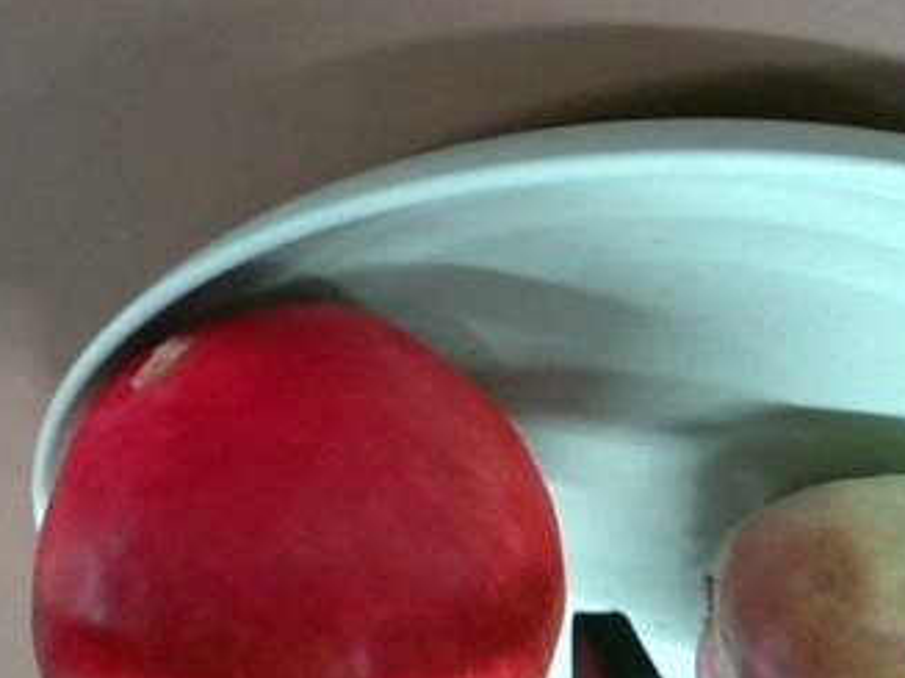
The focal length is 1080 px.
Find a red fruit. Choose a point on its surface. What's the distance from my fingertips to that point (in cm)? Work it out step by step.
Where the fingertips would meet: at (257, 637), depth ≈ 16.4 cm
Red fruit: at (300, 607), depth ≈ 13.1 cm
Ahead = object depth − fingertip depth = 13.1 − 16.4 = -3.3 cm
Right of the fingertips ≈ 0.7 cm
Down from the fingertips ≈ -1.6 cm
Straight-line distance = √(ahead² + right² + down²) = √((-3.3)² + 0.7² + (-1.6)²) = 3.7 cm
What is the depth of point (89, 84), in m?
0.16
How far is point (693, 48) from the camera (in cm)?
13.4
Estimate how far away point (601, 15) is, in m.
0.13
